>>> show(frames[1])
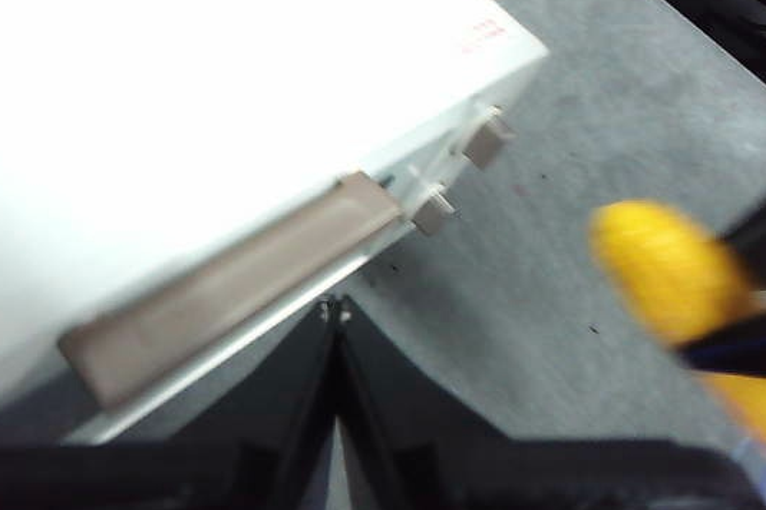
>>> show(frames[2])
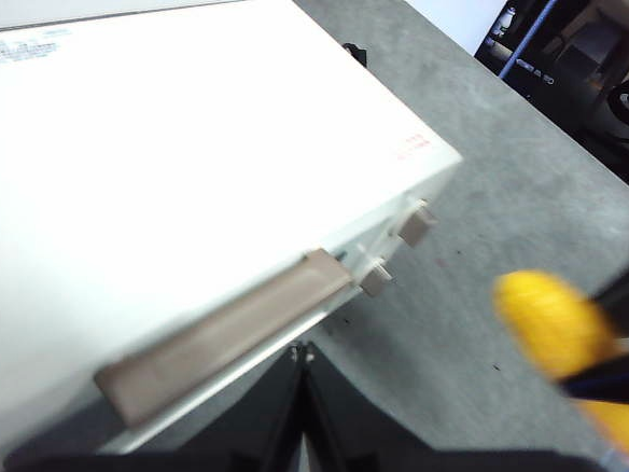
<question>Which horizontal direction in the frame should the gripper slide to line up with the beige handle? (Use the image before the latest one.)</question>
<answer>left</answer>
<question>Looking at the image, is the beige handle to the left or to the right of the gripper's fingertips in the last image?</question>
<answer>left</answer>
